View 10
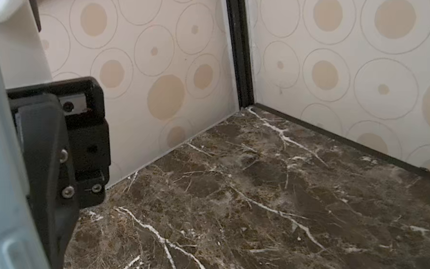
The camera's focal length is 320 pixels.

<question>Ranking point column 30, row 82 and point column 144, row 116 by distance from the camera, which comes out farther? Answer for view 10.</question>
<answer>Point column 144, row 116.</answer>
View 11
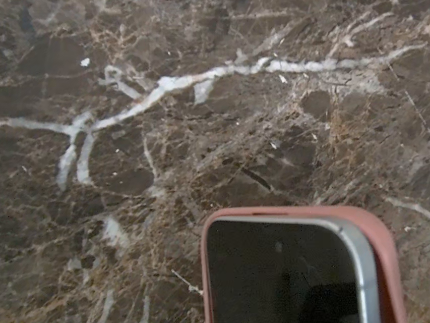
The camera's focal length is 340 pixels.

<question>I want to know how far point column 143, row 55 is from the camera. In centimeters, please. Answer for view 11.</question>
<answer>18.0 cm.</answer>
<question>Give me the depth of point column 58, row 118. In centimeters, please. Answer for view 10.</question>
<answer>13.8 cm.</answer>
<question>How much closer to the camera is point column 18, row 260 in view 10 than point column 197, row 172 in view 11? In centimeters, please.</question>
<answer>11.2 cm.</answer>
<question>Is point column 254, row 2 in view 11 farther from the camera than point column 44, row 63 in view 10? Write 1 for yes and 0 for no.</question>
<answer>1</answer>
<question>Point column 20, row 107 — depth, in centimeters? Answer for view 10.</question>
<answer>13.5 cm.</answer>
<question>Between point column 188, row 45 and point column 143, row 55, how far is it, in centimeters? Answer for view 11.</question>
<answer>2.2 cm.</answer>
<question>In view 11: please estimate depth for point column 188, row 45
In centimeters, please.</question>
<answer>18.0 cm.</answer>
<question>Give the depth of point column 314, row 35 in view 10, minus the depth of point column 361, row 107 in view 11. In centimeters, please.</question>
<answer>56.5 cm.</answer>
